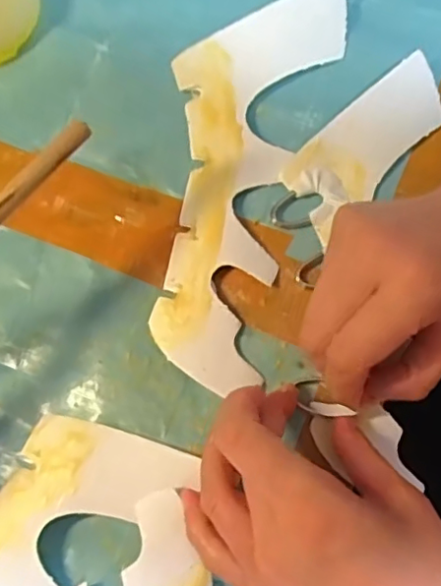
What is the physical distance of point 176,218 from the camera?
32.1 centimetres

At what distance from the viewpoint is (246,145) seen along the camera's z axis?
327mm

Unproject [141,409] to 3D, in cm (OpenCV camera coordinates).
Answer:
(-3.7, 5.7, 29.2)

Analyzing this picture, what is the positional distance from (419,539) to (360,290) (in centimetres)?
10.0

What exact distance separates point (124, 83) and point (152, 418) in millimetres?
180

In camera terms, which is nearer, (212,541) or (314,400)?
(212,541)

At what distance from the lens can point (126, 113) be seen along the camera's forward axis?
33.9cm

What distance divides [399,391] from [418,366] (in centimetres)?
1.4

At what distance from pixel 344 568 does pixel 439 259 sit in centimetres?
12.1

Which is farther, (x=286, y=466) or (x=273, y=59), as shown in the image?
(x=273, y=59)

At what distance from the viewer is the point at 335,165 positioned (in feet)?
1.063

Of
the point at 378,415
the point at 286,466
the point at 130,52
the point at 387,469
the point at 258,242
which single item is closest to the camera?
the point at 286,466

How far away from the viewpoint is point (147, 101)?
341 mm

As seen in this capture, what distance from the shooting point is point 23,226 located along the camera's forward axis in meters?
0.327

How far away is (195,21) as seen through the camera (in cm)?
35.8

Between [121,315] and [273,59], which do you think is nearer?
[121,315]

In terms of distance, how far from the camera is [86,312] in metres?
0.310

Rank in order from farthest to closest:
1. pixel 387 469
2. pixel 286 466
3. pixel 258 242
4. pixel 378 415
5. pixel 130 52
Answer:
pixel 130 52 > pixel 258 242 > pixel 378 415 > pixel 387 469 > pixel 286 466

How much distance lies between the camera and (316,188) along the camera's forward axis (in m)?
0.319

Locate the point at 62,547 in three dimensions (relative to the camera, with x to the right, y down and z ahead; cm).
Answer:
(-7.2, 11.7, 27.5)

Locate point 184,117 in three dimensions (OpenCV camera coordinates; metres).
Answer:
(-0.018, -0.091, 0.336)

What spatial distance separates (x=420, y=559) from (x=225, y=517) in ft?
0.263

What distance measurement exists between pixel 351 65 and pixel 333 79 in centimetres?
1.3
